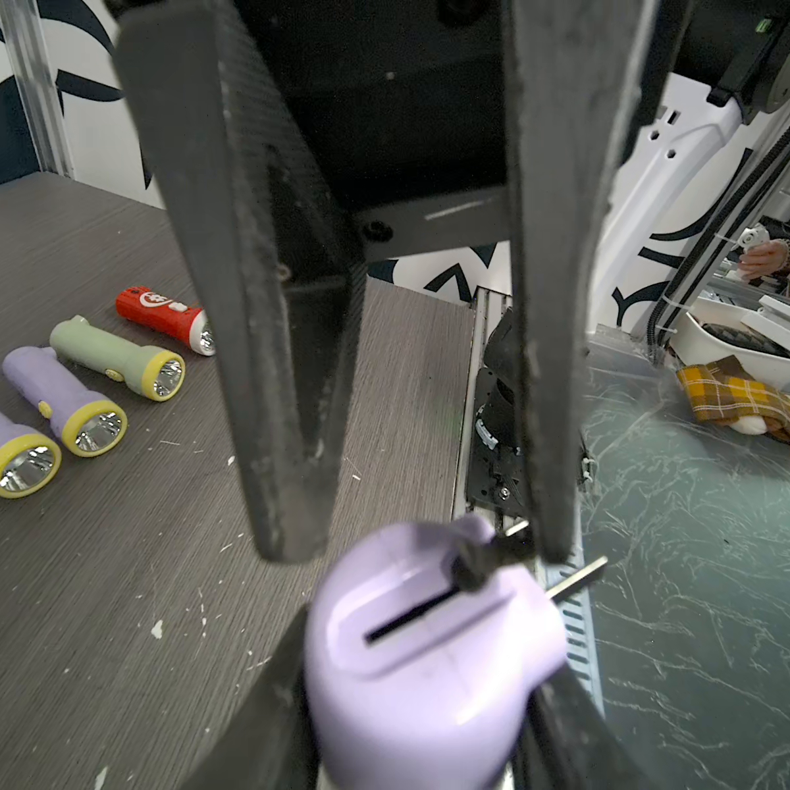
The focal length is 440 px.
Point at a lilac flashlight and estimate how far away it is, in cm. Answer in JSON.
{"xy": [86, 418], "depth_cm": 35.2}
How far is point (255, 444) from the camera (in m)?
0.060
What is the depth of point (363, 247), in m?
0.120
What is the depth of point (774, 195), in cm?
57.0
